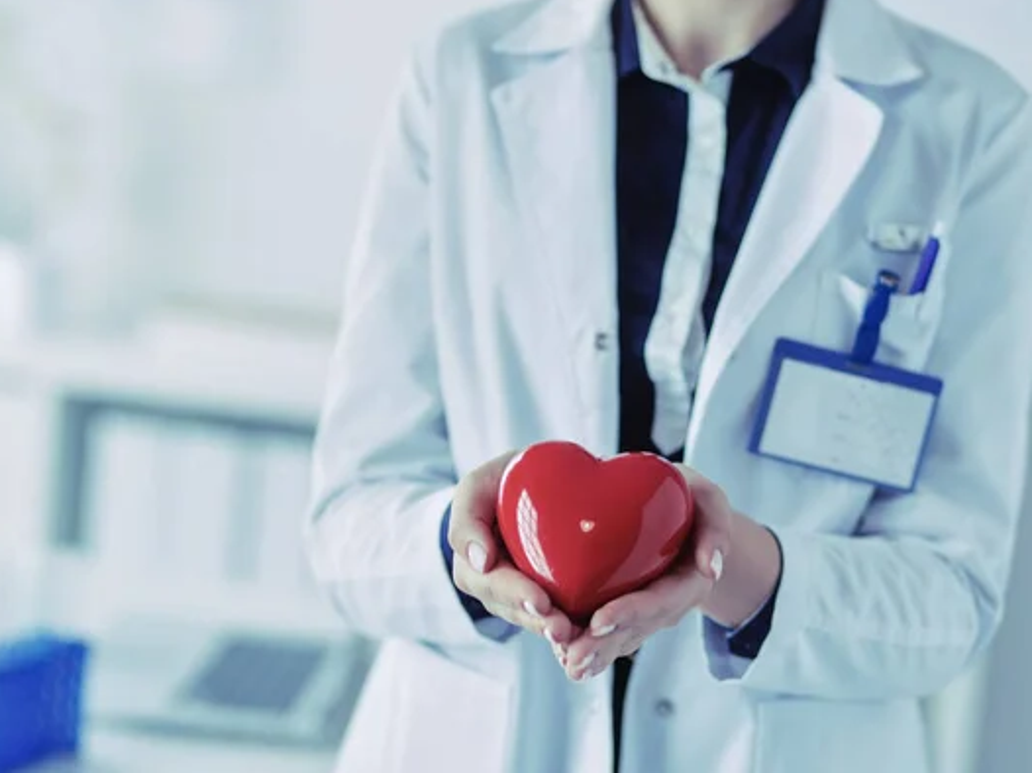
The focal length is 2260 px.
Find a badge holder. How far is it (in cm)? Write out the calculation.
Location: (848, 407)
Edges: (760, 403), (934, 409)
Size in the image = √((934 − 760)² + (409 − 403)²) = 174 px
Actual size ≈ 10.4 cm
Distance from the camera = focal length × actual size / size in the image = 2260 × 10.4 / 174 = 135.1 cm
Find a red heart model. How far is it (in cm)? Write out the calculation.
Location: (591, 522)
Edges: (497, 516), (691, 526)
Size in the image = √((691 − 497)² + (526 − 516)²) = 194 px
Actual size ≈ 9.9 cm
Distance from the camera = focal length × actual size / size in the image = 2260 × 9.9 / 194 = 115.3 cm
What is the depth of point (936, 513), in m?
1.346
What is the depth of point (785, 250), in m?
1.355
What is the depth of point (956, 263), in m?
1.357
